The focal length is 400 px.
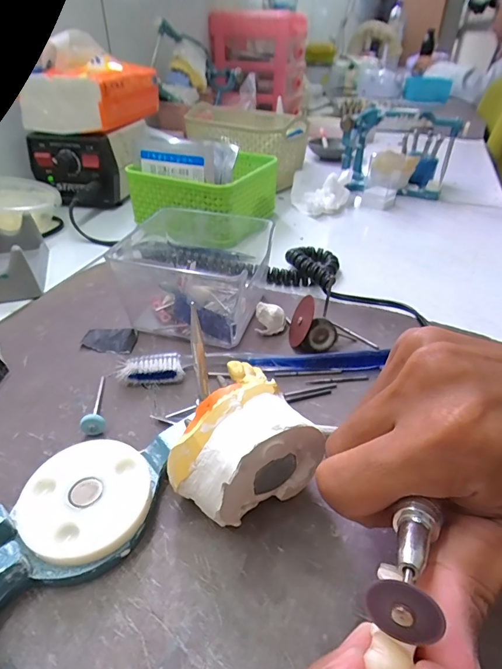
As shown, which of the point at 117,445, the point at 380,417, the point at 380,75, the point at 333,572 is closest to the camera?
the point at 380,417

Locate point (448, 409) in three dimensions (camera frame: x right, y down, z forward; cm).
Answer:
(6.0, 2.3, 12.0)

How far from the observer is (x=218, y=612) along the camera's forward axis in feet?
0.51

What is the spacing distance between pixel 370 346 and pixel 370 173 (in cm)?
35.9

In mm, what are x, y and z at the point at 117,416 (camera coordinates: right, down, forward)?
(-78, 48, 232)

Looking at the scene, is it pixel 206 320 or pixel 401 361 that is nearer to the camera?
pixel 401 361

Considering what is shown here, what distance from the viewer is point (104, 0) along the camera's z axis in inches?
22.20

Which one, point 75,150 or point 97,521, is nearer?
point 97,521

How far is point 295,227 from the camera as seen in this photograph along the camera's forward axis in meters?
0.46

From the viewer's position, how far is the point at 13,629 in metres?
0.15

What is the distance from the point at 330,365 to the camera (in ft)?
0.86

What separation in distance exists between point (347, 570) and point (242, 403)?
0.270 feet

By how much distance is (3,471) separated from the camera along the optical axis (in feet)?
0.66

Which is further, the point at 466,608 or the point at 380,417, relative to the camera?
the point at 380,417

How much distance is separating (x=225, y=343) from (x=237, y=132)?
1.151ft

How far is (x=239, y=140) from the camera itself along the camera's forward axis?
51.8 cm

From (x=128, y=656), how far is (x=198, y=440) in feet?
0.26

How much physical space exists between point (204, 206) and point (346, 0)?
222.7cm

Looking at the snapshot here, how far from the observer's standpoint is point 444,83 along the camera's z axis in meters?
1.36

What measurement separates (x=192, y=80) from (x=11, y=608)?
74.9cm

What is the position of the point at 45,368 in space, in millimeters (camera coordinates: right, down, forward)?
(-136, 23, 263)

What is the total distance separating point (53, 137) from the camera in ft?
1.49

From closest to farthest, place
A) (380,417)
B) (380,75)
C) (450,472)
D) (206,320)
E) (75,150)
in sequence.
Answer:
(450,472) → (380,417) → (206,320) → (75,150) → (380,75)
